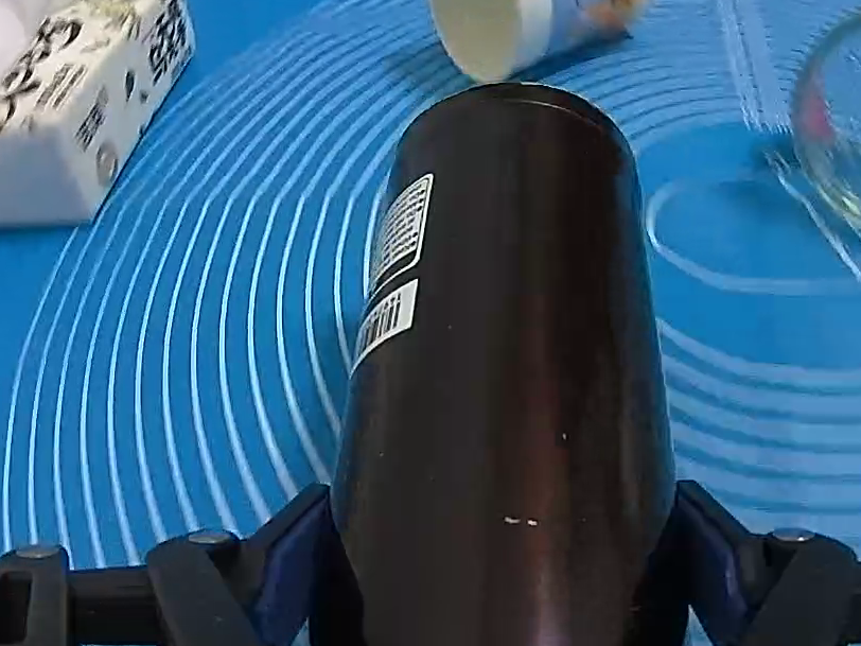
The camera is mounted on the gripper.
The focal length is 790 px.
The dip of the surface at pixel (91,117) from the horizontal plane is 89 deg.
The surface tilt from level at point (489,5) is 83 deg.
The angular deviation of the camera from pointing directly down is 42 deg.
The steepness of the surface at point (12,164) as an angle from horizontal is 88 deg.
